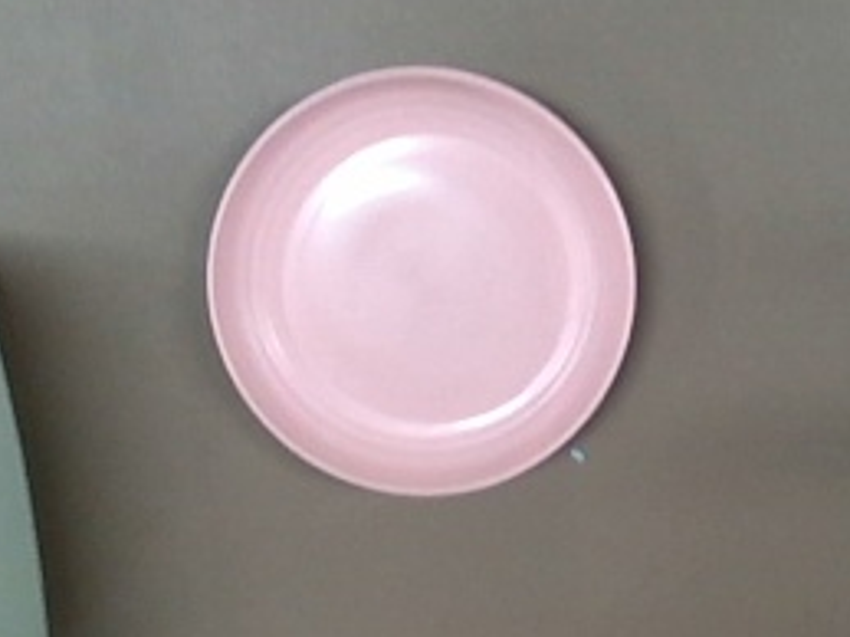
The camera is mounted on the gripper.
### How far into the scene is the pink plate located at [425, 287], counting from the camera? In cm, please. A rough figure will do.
approx. 61cm

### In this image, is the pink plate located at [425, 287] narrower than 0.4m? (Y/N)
Y

